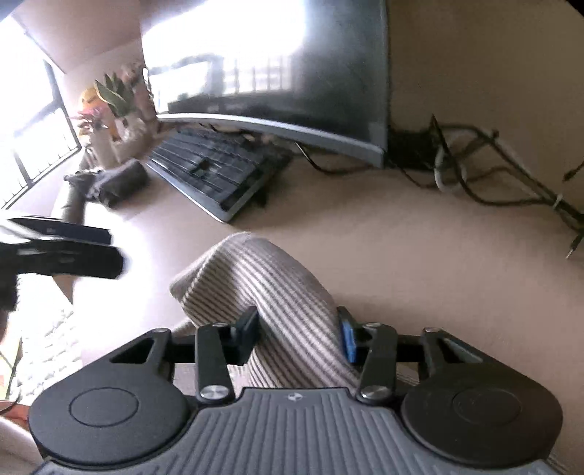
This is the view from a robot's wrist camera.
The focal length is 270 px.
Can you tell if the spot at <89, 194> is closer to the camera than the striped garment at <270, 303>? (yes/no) no
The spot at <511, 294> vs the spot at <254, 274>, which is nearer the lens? Of the spot at <511, 294> and the spot at <254, 274>, the shallower in depth is the spot at <254, 274>.
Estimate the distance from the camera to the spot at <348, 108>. The camera's distance to the spot at <348, 108> comes out to 21.1 centimeters.
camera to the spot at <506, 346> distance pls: Seen from the camera, the spot at <506, 346> lies at a depth of 15.8 centimeters.
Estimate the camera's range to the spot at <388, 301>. From the viewpoint of this photo, the spot at <388, 301> is 21.4 centimeters away.
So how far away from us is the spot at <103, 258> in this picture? The spot at <103, 258> appears at a camera distance of 11.5 centimeters.
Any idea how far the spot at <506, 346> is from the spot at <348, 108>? Measured in 3D, the distance from the spot at <506, 346> to the spot at <348, 108> is 24.0 centimeters.
